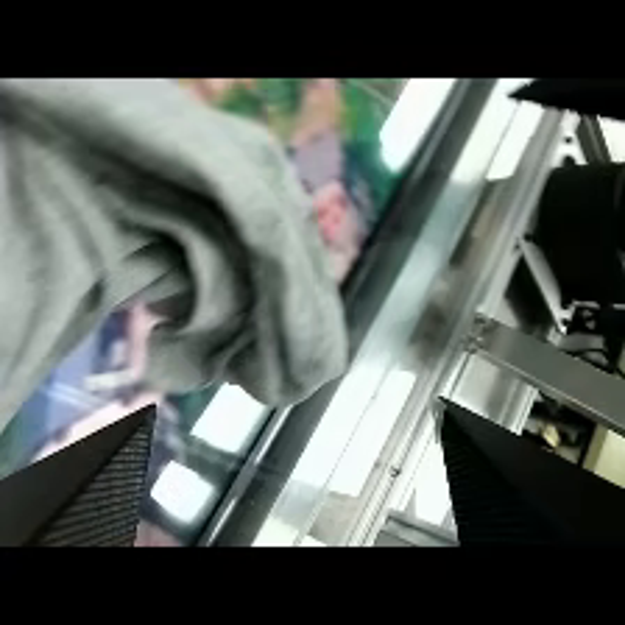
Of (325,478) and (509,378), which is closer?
(325,478)

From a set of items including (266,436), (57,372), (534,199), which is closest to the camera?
(57,372)

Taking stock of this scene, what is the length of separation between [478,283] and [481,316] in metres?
0.04

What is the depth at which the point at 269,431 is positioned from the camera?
45.3cm

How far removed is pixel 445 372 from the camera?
564mm

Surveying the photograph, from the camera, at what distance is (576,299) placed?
0.69 meters

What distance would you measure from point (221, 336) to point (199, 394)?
0.05 m

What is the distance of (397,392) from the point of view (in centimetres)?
53.8

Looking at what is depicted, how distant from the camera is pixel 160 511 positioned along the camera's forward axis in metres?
0.40

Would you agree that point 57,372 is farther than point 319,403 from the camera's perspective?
No

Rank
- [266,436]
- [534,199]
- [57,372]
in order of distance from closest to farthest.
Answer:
[57,372] → [266,436] → [534,199]

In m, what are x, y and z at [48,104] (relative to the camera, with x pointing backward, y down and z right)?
(-0.288, -0.094, -0.104)

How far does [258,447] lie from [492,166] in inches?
13.38

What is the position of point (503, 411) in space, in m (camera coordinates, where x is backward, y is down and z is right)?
(-0.654, 0.087, 0.207)

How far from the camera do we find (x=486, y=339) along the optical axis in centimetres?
55.5

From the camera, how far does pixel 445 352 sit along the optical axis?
57.0 cm

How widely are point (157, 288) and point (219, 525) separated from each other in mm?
166

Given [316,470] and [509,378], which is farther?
[509,378]

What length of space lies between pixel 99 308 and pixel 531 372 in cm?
33.8

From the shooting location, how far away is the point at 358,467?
0.51 metres

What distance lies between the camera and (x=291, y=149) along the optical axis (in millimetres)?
418

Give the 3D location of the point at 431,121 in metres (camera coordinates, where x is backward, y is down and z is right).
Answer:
(-0.532, -0.160, 0.111)

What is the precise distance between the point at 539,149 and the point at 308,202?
0.33m
